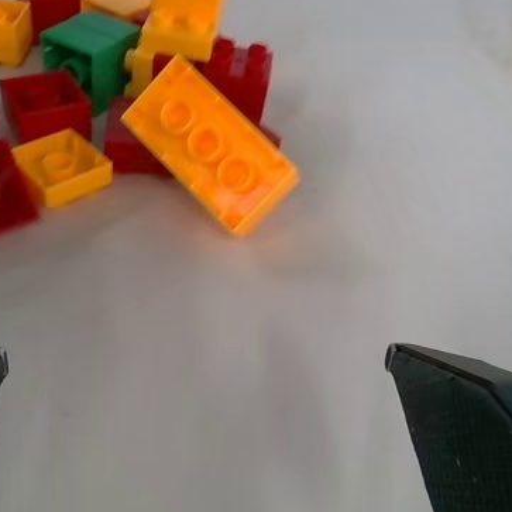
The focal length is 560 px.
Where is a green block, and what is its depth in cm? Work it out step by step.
Pixel: (89, 45)
Opposite edges: (64, 22), (127, 81)
Apparent size = sqrt((127 - 64)**2 + (81 - 22)**2) = 86 px
Actual size ~ 3.7 cm
Distance = focal length * actual size / apparent size = 560 * 3.7 / 86 = 24.1 cm
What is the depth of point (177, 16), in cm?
24.5
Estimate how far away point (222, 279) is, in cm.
20.8
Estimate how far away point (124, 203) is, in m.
0.228
